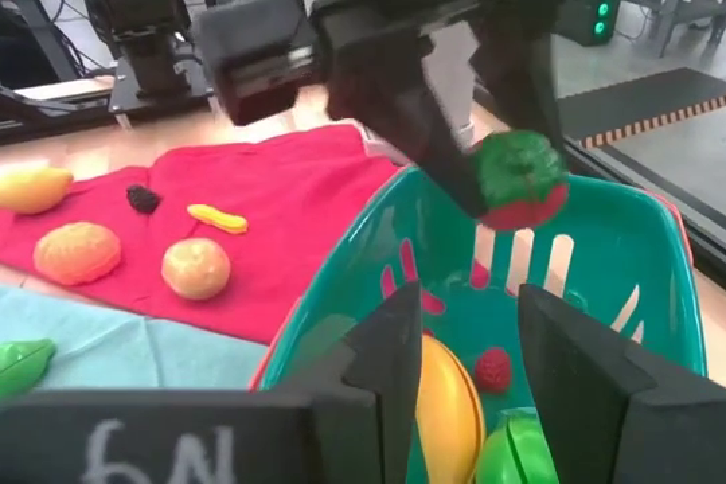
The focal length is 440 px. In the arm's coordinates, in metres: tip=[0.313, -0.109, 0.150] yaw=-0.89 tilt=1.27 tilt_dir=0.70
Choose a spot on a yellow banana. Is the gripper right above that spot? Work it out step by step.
Yellow banana: at (451, 424)
Spot straight below the gripper: below the picture
Offset right in the picture ≈ -0.004 m
Offset up in the picture ≈ 0.040 m
Picture right, in the arm's axes = (cos(yaw), sin(yaw)) = (cos(-0.89), sin(-0.89)) = (0.629, -0.777)
Picture up, in the arm's axes = (-sin(yaw), cos(yaw)) = (0.777, 0.629)
Move = offset right × picture right + offset up × picture up = -0.004 × (0.629, -0.777) + 0.040 × (0.777, 0.629) = (0.029, 0.028) m
Goal = tip + move = (0.313, -0.109) + (0.029, 0.028) = (0.342, -0.081) m
Distance to move = √(0.029² + 0.028²) = 0.040 m
Lined up (within 0.02 m)? 0.040 ≥ 0.02, so no
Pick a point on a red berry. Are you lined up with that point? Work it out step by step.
Red berry: at (492, 369)
Spot straight below the gripper: below the picture
Offset right in the picture ≈ 0.024 m
Offset up in the picture ≈ 0.085 m
Picture right, in the arm's axes = (cos(yaw), sin(yaw)) = (cos(-0.89), sin(-0.89)) = (0.629, -0.777)
Picture up, in the arm's axes = (-sin(yaw), cos(yaw)) = (0.777, 0.629)
Move = offset right × picture right + offset up × picture up = 0.024 × (0.629, -0.777) + 0.085 × (0.777, 0.629) = (0.081, 0.035) m
Goal = tip + move = (0.313, -0.109) + (0.081, 0.035) = (0.394, -0.074) m
Distance to move = √(0.081² + 0.035²) = 0.088 m
Lined up (within 0.02 m)? 0.088 ≥ 0.02, so no
